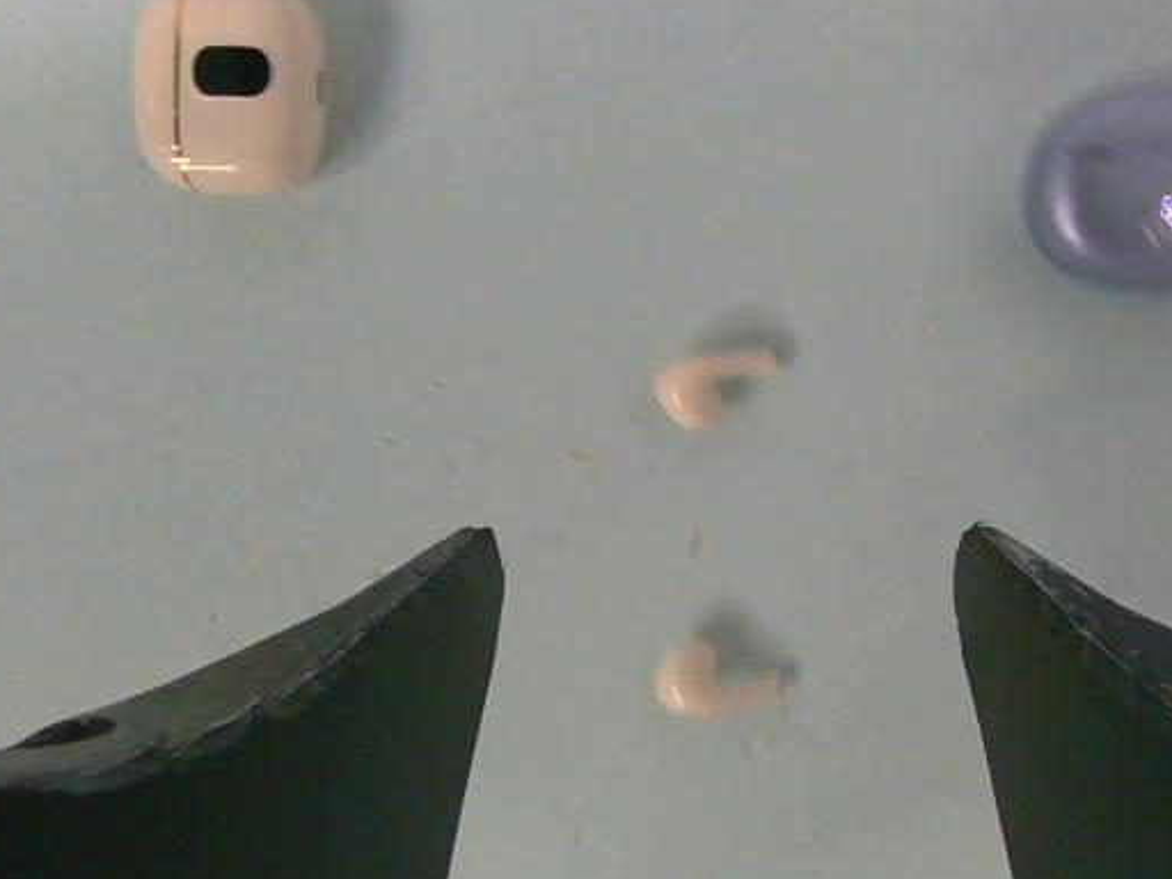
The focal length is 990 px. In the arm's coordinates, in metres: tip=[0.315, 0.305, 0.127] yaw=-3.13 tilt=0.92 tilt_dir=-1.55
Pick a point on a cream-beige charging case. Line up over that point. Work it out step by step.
Cream-beige charging case: pixel (232, 30)
Where the gripper would land: (731, 515)
Gap right in the picture ≈ -0.121 m
Gap up in the picture ≈ 0.117 m
Picture right, in the arm's axes = (cos(yaw), sin(yaw)) = (cos(-3.13), sin(-3.13)) = (-1.000, -0.012)
Picture up, in the arm's axes = (-sin(yaw), cos(yaw)) = (0.012, -1.000)
Move = gap right × picture right + gap up × picture up = -0.121 × (-1.000, -0.012) + 0.117 × (0.012, -1.000) = (0.122, -0.116) m
Target = tip + move = (0.315, 0.305) + (0.122, -0.116) = (0.437, 0.189) m
Length of the move = √(0.122² + (-0.116)²) = 0.168 m
Lined up already (within 0.02 m)? 0.168 ≥ 0.02, so no
